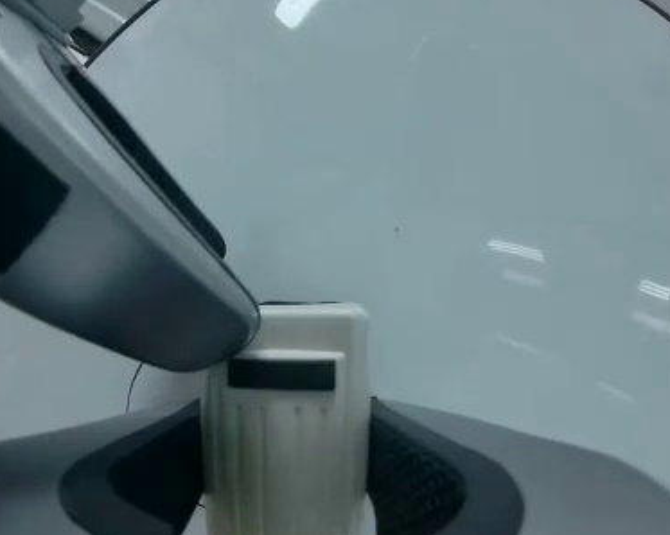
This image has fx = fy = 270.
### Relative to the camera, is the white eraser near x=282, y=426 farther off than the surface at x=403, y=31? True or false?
false

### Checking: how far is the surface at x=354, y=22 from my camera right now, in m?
Close to 0.187m.

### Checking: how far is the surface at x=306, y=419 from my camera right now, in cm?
Estimated at 7.8cm.

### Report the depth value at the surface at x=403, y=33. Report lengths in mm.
It's about 182mm away.

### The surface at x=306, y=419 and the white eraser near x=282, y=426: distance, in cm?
Looks like 0.8cm.

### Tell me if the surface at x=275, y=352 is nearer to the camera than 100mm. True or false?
true

